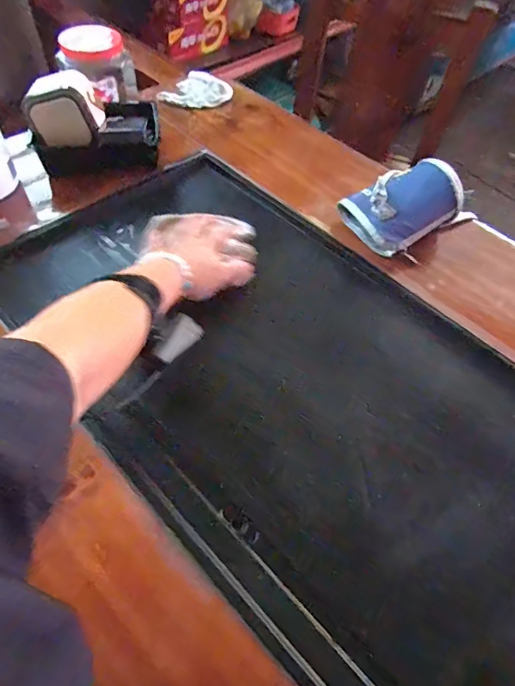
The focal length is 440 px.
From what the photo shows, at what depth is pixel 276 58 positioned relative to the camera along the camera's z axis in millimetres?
1546

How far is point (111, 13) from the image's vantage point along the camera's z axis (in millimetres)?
1234

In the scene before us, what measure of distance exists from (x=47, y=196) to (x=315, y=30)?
1.323 meters

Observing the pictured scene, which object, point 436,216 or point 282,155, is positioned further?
point 282,155

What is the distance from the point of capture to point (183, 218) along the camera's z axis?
2.016ft

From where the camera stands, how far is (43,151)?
0.614m

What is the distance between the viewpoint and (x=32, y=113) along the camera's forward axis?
0.585 meters

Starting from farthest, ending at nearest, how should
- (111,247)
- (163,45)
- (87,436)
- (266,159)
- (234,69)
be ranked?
(234,69)
(163,45)
(266,159)
(111,247)
(87,436)

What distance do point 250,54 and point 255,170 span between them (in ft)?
3.383

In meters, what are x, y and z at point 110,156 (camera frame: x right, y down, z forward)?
(-0.217, -0.275, 0.646)

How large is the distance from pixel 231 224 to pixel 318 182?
10.26 inches

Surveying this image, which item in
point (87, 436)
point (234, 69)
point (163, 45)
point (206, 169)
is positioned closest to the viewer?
point (87, 436)

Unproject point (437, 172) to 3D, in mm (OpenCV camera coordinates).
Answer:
(233, -220, 565)

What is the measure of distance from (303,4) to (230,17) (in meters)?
0.301

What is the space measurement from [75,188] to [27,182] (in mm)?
64

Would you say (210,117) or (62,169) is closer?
(62,169)

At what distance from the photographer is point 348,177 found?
778mm

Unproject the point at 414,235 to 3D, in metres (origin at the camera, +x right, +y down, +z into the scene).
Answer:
(0.206, -0.140, 0.571)

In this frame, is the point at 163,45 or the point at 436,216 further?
the point at 163,45

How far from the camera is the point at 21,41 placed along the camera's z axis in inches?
46.77

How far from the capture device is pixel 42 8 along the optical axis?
118.4 centimetres

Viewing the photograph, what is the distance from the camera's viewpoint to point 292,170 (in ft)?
2.519

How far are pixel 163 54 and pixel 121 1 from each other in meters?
0.161
